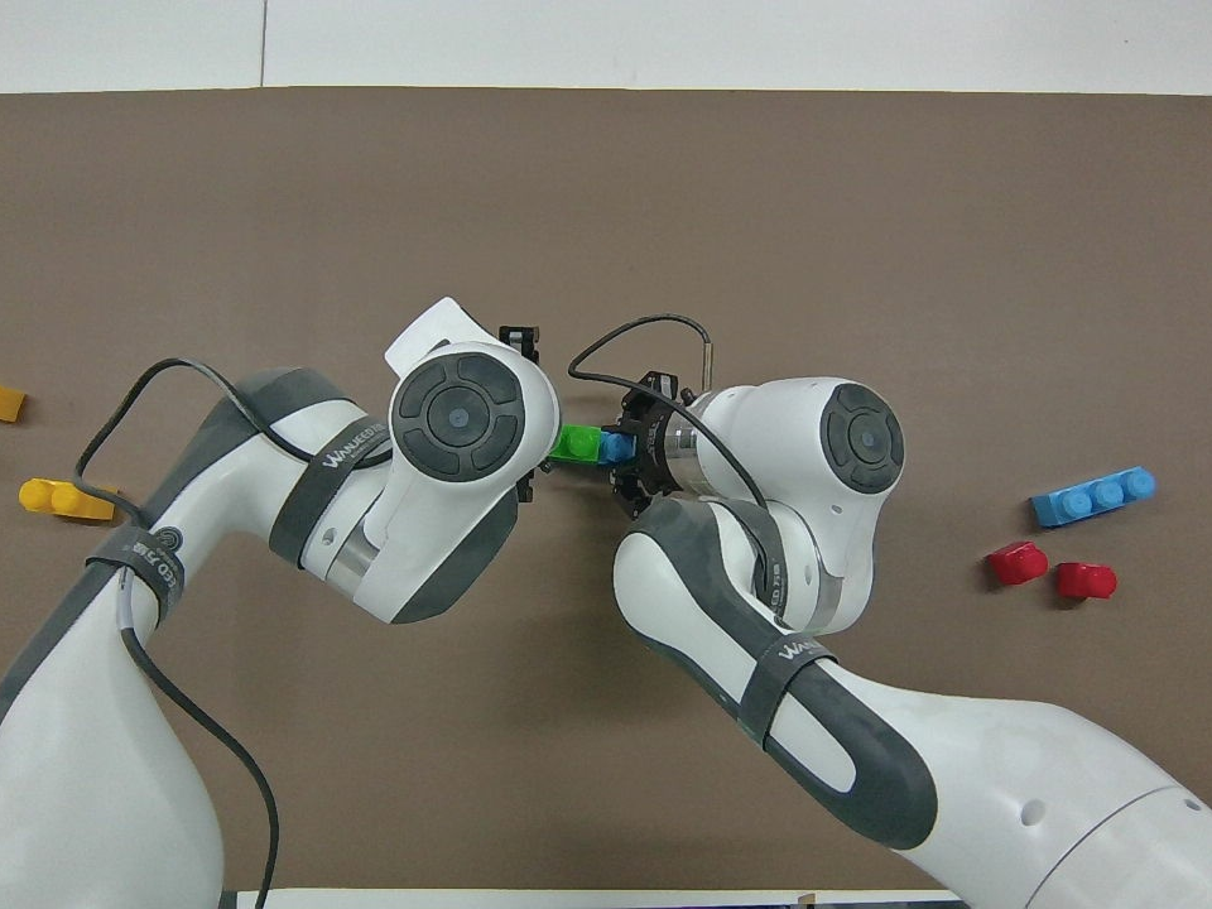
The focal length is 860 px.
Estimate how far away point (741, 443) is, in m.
0.581
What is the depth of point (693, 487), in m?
0.664
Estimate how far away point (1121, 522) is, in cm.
84.7
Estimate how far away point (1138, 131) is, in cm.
89.2
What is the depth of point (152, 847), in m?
0.351
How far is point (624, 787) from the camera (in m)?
0.819
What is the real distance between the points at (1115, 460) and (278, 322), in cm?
84.4
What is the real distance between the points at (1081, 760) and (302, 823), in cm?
69.6
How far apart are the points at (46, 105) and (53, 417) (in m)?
0.332
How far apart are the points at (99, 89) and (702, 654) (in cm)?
88.1
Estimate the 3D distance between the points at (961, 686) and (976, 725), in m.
0.463
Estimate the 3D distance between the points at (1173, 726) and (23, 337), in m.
1.199
